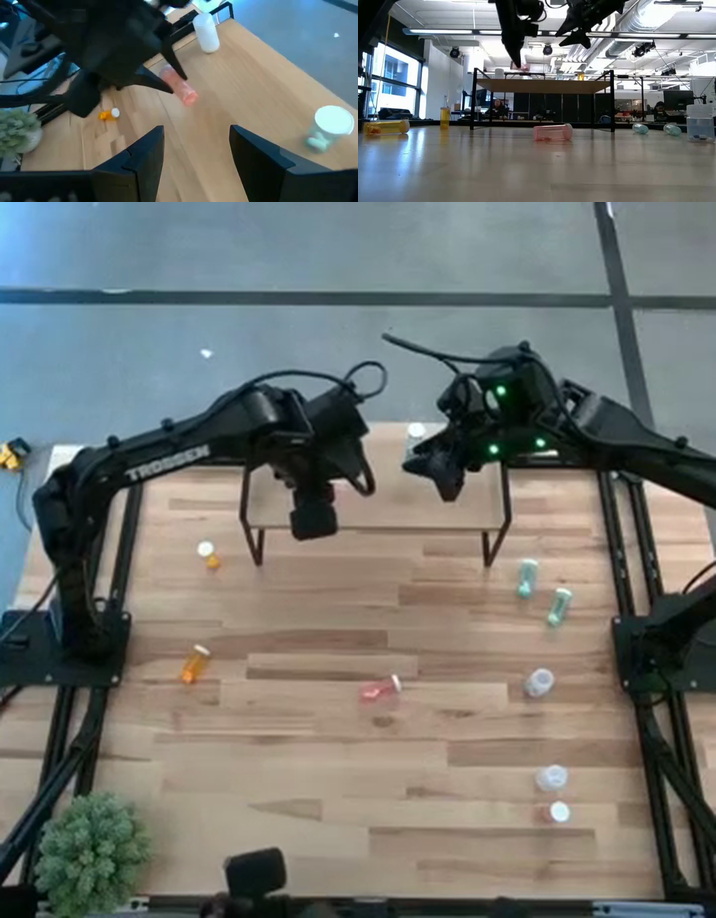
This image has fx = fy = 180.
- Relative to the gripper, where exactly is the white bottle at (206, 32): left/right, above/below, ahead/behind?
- 0.027 m right, 0.056 m up, 0.217 m forward.
